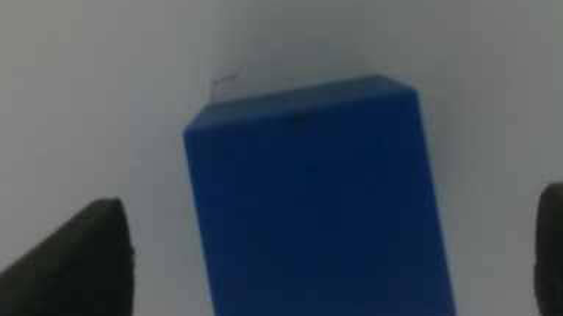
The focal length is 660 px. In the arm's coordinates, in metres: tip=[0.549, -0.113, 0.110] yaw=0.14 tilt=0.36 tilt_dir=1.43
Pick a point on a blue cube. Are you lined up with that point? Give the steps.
Blue cube: pixel (309, 158)
Going straight down, the gripper lands at: (326, 218)
Gap right in the image ≈ -0.003 m
Gap up in the image ≈ 0.013 m
Image right, in the arm's axes = (cos(yaw), sin(yaw)) = (cos(0.14), sin(0.14)) = (0.990, 0.140)
Image up, in the arm's axes = (-sin(yaw), cos(yaw)) = (-0.140, 0.990)
Move = gap right · image right + gap up · image up = -0.003 · (0.990, 0.140) + 0.013 · (-0.140, 0.990) = (-0.005, 0.012) m
New position = tip + move = (0.549, -0.113) + (-0.005, 0.012) = (0.544, -0.101) m
Length of the move = √((-0.005)² + 0.012²) = 0.013 m
Lined up (within 0.02 m)? 0.013 < 0.02, so yes
